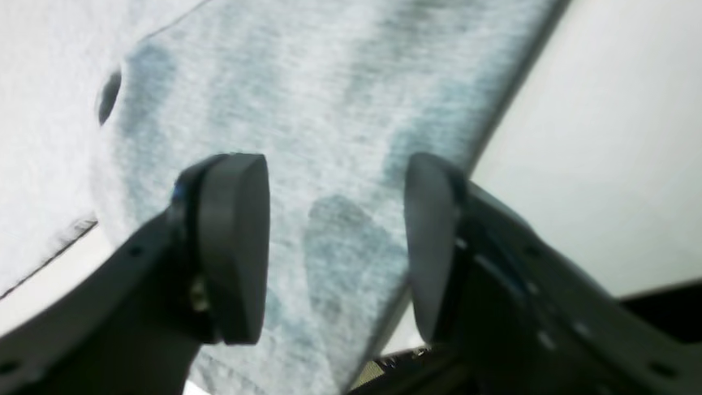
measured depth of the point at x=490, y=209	8.3 cm
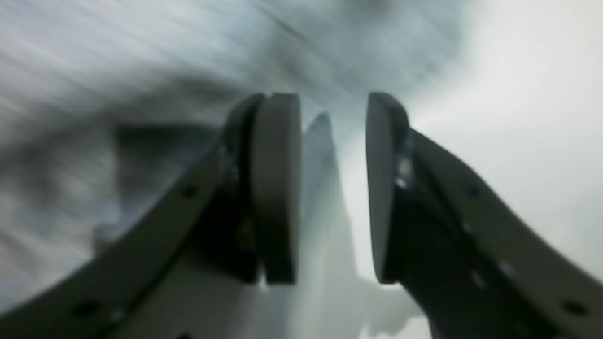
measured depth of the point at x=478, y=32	15.3 cm
